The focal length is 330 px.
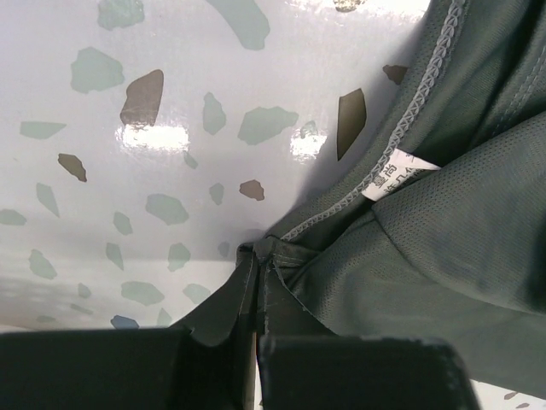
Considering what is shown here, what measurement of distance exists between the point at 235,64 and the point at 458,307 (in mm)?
159

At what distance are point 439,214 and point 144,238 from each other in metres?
0.121

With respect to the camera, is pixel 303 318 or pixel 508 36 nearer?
pixel 303 318

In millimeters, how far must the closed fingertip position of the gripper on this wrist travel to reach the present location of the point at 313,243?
25

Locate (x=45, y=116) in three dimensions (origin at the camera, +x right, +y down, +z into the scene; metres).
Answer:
(-0.080, -0.031, 0.113)

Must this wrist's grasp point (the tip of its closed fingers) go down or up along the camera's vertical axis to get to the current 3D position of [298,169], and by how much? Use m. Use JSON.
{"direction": "up", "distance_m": 0.039}

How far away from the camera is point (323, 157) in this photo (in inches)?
5.12

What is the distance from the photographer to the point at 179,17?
101 millimetres

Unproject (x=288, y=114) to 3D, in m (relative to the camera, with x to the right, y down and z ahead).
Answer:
(0.004, -0.033, 0.120)

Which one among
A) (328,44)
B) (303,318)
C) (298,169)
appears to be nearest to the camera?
(303,318)

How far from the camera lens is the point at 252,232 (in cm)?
14.6

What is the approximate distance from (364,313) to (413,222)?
57 millimetres

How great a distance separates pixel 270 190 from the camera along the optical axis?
136 millimetres

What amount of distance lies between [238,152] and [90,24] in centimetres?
6.0

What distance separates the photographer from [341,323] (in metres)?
0.156

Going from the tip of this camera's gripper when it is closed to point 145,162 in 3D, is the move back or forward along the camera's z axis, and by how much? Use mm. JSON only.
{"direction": "back", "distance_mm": 24}

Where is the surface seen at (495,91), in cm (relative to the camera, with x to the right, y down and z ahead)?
(8.0, -4.3, 12.1)

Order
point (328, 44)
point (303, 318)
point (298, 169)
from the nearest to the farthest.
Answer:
point (303, 318) → point (328, 44) → point (298, 169)

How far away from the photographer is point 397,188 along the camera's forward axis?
13.0 centimetres

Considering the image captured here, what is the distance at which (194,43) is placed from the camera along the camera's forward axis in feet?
0.344

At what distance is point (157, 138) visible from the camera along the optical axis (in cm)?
12.0

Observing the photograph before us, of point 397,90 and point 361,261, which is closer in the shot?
point 397,90

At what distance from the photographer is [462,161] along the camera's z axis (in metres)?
0.120

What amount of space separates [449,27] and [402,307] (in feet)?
0.402

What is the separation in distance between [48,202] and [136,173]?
0.124 ft

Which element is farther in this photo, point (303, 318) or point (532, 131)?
point (532, 131)

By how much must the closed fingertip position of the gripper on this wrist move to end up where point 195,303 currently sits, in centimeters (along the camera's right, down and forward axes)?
(-3.3, 2.3, 1.8)
